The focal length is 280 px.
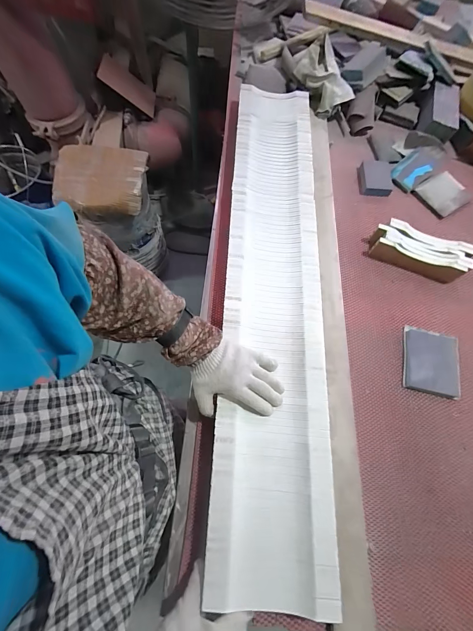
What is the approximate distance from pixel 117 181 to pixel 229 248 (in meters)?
0.593

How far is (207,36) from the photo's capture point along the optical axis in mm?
1394

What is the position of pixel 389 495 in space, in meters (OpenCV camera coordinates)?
(0.269, 0.317, 0.498)

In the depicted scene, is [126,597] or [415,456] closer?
[126,597]

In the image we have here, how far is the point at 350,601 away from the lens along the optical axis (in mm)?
412

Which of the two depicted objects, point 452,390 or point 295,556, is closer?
point 295,556

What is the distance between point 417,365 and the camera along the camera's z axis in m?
0.562

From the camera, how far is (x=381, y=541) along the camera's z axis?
46.3cm

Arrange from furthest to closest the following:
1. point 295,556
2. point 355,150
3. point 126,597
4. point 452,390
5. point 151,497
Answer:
1. point 355,150
2. point 452,390
3. point 295,556
4. point 151,497
5. point 126,597

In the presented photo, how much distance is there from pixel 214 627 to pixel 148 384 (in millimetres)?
347

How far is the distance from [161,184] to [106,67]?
19.12 inches

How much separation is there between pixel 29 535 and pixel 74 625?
0.130 meters

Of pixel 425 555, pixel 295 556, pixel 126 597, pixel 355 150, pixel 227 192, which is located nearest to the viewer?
pixel 126 597

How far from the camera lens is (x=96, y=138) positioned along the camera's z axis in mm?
1219

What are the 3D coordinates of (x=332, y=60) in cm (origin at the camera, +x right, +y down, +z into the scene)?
(26.7, -70.6, 78.6)

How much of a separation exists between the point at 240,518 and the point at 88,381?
33.4cm

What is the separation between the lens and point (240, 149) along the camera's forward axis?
701 mm

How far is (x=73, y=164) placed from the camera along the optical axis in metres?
0.956

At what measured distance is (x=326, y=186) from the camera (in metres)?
0.715

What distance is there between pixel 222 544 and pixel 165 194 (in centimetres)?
150.9

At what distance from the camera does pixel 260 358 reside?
49.9cm

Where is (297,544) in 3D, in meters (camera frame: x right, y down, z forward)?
(0.091, 0.343, 0.423)

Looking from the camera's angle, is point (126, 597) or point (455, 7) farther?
point (455, 7)
